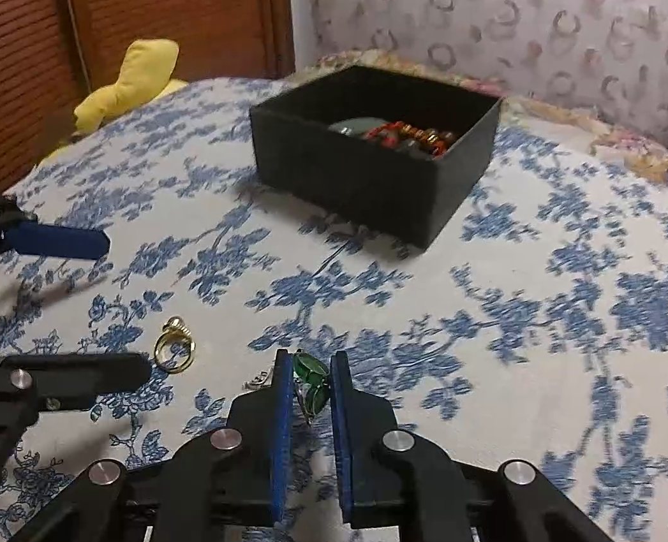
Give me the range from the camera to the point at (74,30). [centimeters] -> Around 61.7 cm.
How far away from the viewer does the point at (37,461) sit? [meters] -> Roughly 0.123 m from the viewpoint.
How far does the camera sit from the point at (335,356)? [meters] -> Its depth is about 0.119 m.
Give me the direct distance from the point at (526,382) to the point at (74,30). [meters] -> Somewhere around 1.000 m.
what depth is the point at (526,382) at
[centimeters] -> Roughly 15.4 cm.
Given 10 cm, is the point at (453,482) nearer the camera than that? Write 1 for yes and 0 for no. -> 1
